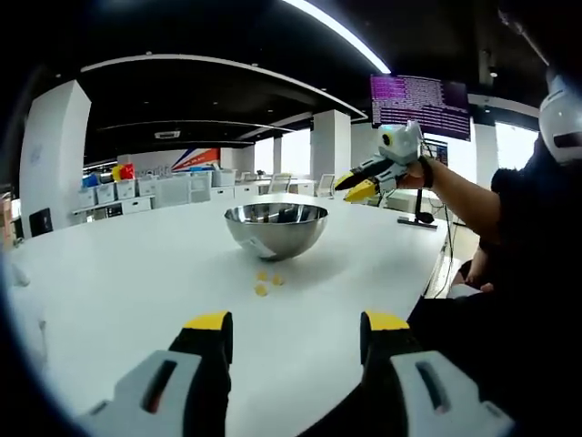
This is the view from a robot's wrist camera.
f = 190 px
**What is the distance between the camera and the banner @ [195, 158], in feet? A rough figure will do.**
20 feet.

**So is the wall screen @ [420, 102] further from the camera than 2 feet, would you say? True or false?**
True.

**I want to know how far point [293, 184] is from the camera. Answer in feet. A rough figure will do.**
11 feet.

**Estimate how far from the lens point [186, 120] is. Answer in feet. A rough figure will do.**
13 feet.

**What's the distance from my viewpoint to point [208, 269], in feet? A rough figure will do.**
1 foot.

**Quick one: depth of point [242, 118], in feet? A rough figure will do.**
16 feet.

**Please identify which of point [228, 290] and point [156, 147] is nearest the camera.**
Point [228, 290].

